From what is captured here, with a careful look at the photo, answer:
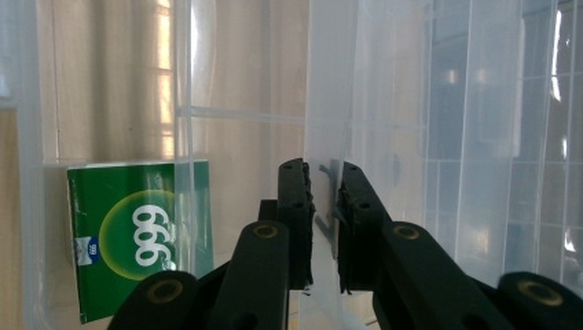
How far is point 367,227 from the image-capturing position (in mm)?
74
